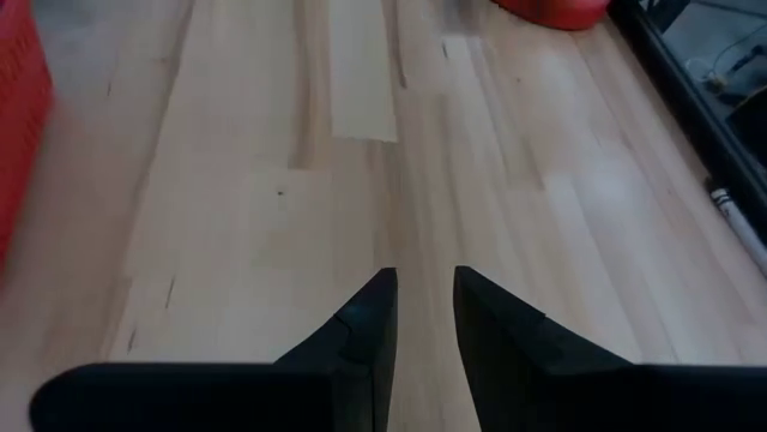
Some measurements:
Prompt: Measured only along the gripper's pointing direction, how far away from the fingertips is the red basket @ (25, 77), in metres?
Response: 0.091 m

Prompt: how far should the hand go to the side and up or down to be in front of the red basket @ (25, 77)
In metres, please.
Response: Left 0.176 m; up 0.054 m

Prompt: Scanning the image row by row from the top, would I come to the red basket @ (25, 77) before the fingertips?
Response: Yes

